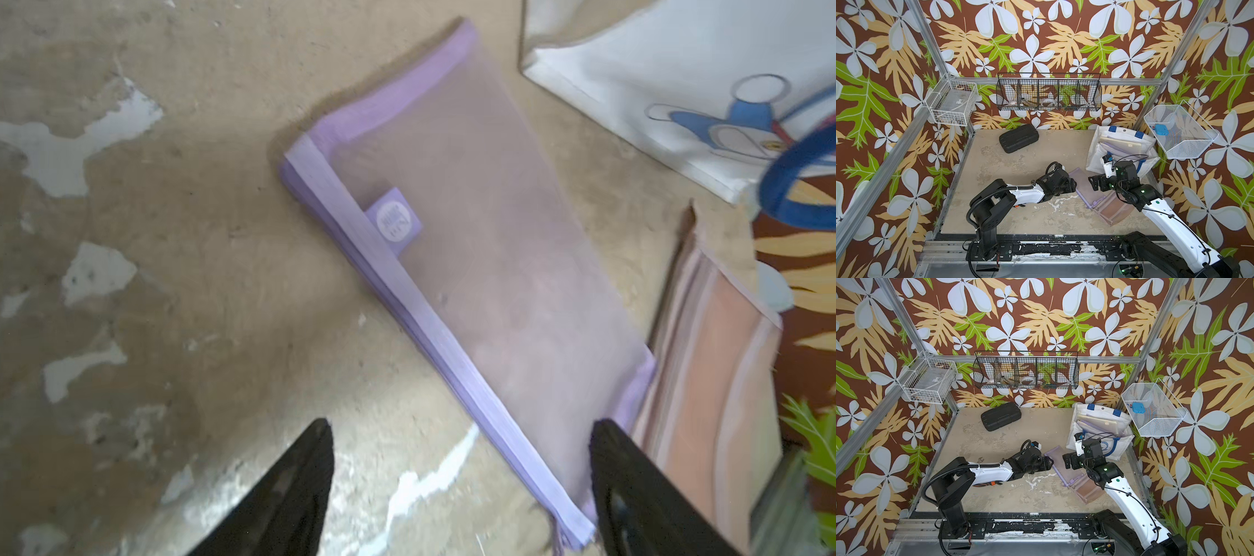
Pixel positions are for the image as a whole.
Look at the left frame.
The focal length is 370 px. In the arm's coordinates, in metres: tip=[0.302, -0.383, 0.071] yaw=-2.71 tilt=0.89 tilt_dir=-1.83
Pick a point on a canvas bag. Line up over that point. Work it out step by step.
Canvas bag: at (741, 17)
Going straight down, the gripper lands at: (370, 399)
Gap right in the picture: about 0.122 m
Gap up in the picture: about 0.146 m
Picture right, in the arm's axes = (cos(yaw), sin(yaw)) = (cos(-2.71), sin(-2.71)) = (-0.908, -0.418)
Picture up, in the arm's axes = (-sin(yaw), cos(yaw)) = (0.418, -0.908)
Move = gap right * picture right + gap up * picture up = 0.122 * (-0.908, -0.418) + 0.146 * (0.418, -0.908) = (-0.050, -0.184) m
New position = tip + move = (0.302, -0.383) + (-0.050, -0.184) = (0.252, -0.567) m
Length of the move = sqrt((-0.050)^2 + (-0.184)^2) = 0.191 m
Lined up to begin with (within 0.02 m)? 0.191 >= 0.02, so no
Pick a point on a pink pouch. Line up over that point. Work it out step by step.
Pink pouch: at (706, 363)
Going straight down, the gripper lands at: (370, 399)
Gap right in the picture: about 0.257 m
Gap up in the picture: about -0.011 m (as if seen from straight overhead; perspective puts the point's pixel above the landing spot)
Picture right, in the arm's axes = (cos(yaw), sin(yaw)) = (cos(-2.71), sin(-2.71)) = (-0.908, -0.418)
Picture up, in the arm's axes = (-sin(yaw), cos(yaw)) = (0.418, -0.908)
Move = gap right * picture right + gap up * picture up = 0.257 * (-0.908, -0.418) + (-0.011) * (0.418, -0.908) = (-0.238, -0.097) m
New position = tip + move = (0.302, -0.383) + (-0.238, -0.097) = (0.064, -0.480) m
Length of the move = sqrt((-0.238)^2 + (-0.097)^2) = 0.257 m
Lined up to begin with (within 0.02 m)? 0.257 >= 0.02, so no
